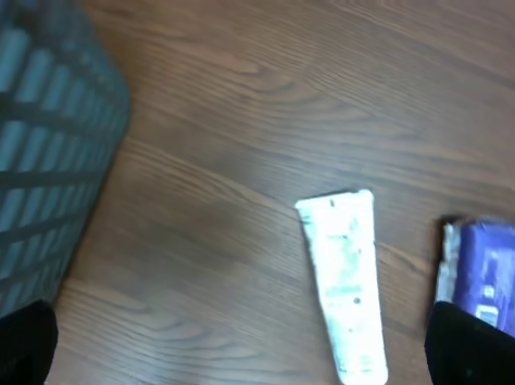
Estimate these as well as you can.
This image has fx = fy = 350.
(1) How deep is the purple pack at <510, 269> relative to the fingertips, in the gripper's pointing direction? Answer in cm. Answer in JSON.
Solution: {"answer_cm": 18.6}
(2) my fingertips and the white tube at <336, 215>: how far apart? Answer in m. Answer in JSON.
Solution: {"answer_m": 0.276}
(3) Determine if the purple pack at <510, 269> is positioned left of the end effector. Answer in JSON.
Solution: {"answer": false}
